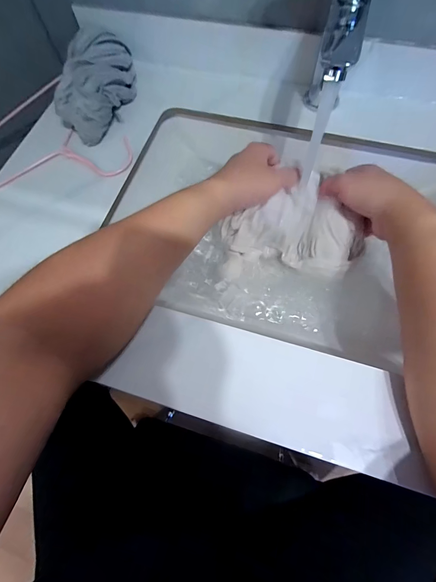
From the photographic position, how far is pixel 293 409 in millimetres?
268

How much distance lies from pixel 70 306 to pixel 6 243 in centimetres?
21.2

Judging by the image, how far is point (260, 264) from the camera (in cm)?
41.8

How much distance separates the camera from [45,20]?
0.481m

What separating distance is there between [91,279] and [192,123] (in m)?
0.318

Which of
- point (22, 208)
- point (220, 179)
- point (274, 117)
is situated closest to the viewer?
point (220, 179)

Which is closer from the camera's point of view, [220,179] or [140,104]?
[220,179]

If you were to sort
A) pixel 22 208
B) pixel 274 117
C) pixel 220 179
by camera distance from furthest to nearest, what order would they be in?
pixel 274 117 > pixel 22 208 > pixel 220 179

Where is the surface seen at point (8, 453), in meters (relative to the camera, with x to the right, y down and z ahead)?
(-0.132, 0.102, 0.180)

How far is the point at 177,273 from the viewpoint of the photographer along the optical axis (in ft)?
1.404

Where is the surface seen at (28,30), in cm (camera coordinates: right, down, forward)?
(-30.8, -42.4, 46.8)

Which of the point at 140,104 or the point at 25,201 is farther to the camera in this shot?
the point at 140,104

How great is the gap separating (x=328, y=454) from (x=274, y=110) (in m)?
0.435

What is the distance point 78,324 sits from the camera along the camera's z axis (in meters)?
0.237

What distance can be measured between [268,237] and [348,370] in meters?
0.202

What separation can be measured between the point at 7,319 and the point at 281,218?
313mm

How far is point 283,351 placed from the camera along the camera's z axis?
11.33 inches

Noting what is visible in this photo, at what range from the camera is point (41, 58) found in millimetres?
498

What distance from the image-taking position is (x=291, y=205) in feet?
1.233

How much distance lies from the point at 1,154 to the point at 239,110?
37.2 centimetres

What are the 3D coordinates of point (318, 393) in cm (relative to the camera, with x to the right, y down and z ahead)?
(9.5, 9.7, 27.1)

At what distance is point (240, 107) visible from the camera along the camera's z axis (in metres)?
0.425

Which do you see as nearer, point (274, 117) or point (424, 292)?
point (424, 292)
